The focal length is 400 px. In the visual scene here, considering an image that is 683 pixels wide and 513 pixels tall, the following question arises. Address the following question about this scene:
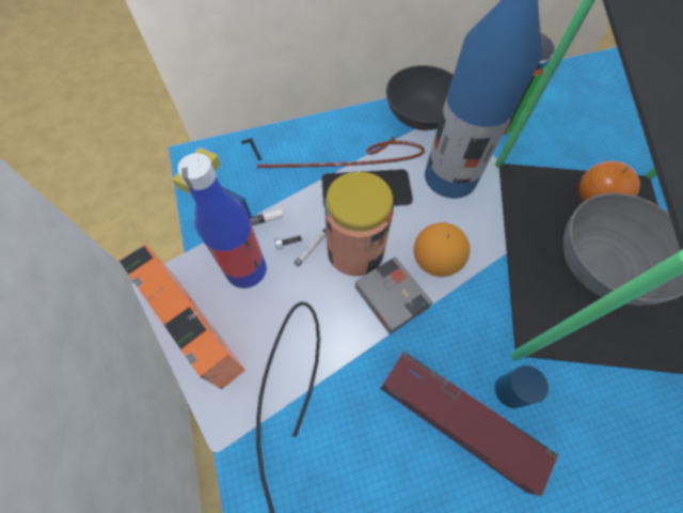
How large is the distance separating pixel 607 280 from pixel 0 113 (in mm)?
2235

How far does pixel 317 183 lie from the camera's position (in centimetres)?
64.7

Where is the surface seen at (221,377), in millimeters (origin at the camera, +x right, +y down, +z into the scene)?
(-142, 144, 468)

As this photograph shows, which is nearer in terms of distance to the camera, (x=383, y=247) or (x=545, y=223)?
(x=383, y=247)

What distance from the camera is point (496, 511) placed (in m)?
0.44

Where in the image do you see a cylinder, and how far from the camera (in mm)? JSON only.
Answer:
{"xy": [522, 387], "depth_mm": 452}

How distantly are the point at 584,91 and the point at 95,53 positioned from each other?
205.6 centimetres

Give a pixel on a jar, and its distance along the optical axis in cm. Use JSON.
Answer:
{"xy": [358, 222], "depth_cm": 45.0}

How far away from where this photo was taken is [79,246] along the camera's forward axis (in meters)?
0.79

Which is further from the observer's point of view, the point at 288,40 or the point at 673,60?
the point at 288,40

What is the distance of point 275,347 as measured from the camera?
20.50 inches

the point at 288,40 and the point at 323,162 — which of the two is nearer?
the point at 323,162

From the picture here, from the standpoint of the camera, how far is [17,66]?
1810 mm

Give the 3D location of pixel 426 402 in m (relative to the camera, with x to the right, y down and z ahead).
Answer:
(0.099, 0.169, 0.459)

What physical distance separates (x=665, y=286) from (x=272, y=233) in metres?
0.55

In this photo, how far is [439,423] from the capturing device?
1.475 ft

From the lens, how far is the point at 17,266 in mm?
590

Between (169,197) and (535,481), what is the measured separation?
1.45 meters

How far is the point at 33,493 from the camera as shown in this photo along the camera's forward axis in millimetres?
503
